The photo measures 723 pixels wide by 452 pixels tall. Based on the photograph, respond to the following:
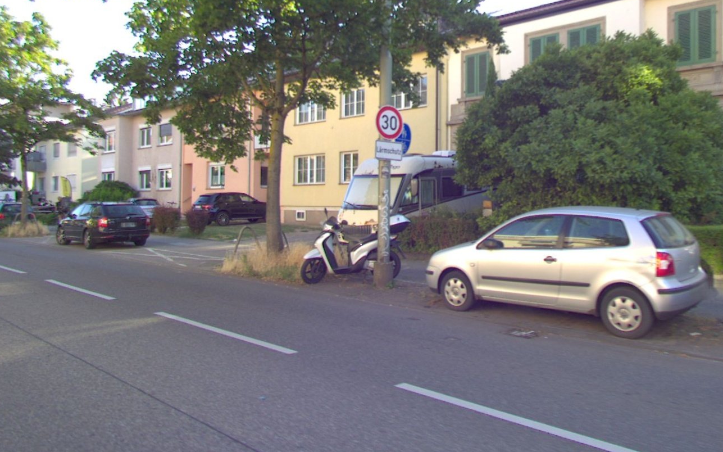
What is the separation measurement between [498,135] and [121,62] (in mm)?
8212

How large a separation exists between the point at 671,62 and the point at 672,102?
117cm

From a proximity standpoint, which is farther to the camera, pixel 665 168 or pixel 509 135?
pixel 509 135

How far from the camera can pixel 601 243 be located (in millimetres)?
6471

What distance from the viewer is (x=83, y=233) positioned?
61.2 ft

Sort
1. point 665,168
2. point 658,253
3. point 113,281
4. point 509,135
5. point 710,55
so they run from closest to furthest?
point 658,253 → point 665,168 → point 113,281 → point 509,135 → point 710,55

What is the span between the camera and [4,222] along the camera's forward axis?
27.0 metres

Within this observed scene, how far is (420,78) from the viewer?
12.0m

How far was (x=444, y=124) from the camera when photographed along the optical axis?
22.4 meters

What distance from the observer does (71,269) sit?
44.4 feet

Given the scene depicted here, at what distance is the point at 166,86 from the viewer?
1326 centimetres

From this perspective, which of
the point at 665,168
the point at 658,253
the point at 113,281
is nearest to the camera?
the point at 658,253

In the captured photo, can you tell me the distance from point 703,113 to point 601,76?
2.08 meters

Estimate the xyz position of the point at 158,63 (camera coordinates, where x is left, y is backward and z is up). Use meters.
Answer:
(4.26, -12.18, 3.38)

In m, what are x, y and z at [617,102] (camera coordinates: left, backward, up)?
(-5.35, -11.09, 2.50)

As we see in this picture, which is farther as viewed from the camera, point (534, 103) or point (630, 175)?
point (534, 103)

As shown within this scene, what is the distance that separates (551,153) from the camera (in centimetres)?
1051

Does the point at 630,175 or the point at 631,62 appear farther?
the point at 631,62

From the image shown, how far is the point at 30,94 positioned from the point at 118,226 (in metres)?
8.76

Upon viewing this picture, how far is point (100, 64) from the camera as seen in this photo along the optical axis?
1187 cm

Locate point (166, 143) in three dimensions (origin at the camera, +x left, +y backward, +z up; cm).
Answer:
(1369, -4101, 576)

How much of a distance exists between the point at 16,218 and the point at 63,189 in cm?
2604

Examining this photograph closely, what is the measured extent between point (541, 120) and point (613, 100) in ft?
5.11
